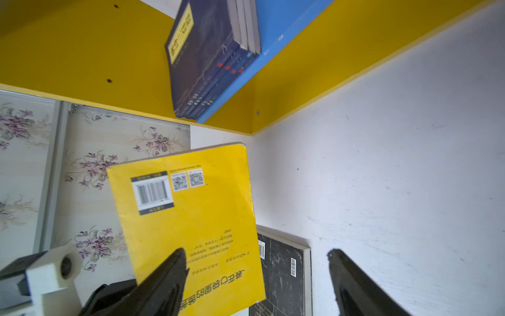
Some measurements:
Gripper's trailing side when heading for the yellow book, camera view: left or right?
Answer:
right
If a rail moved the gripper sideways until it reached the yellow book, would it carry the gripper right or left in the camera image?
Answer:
left
